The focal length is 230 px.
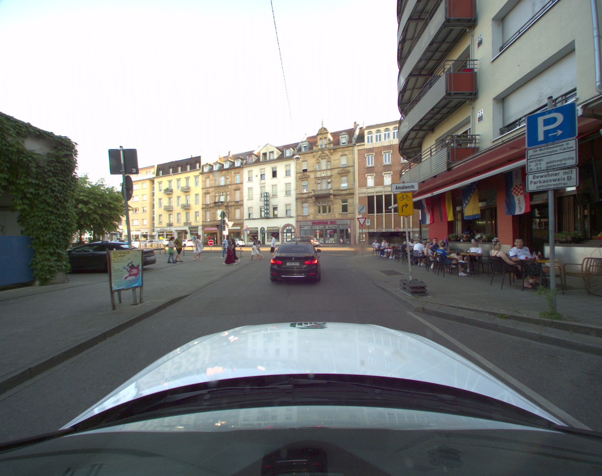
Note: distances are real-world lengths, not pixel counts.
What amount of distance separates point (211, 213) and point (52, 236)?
144 ft

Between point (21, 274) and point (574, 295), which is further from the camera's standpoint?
point (21, 274)

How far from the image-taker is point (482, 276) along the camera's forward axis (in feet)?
25.0

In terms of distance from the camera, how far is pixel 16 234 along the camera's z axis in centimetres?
760

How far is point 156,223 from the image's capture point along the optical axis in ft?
184

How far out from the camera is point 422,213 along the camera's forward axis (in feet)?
42.3

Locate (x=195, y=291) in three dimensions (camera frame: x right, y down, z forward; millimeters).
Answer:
(-3391, 1663, 6949)

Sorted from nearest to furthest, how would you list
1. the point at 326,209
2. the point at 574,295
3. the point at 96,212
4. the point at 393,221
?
1. the point at 574,295
2. the point at 96,212
3. the point at 393,221
4. the point at 326,209

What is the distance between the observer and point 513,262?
20.3 ft

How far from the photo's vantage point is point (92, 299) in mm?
5567

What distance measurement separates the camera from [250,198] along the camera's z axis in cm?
4511

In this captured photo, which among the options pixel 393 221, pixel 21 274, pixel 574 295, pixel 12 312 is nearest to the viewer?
pixel 12 312

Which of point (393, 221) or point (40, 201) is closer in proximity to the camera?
point (40, 201)

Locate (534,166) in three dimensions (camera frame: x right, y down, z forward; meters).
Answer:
(4.15, -1.25, 4.08)

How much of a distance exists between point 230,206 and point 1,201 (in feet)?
133

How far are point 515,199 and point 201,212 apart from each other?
173ft

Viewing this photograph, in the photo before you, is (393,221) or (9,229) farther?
(393,221)

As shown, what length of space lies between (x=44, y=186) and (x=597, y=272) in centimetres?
1542

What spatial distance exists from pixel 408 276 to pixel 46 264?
12.3 meters

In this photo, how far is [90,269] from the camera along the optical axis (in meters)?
10.0

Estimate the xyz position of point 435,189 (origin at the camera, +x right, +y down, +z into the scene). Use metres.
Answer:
(6.28, -2.25, 10.85)

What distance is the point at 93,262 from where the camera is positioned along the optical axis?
10.00 m

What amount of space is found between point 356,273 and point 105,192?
24675 mm
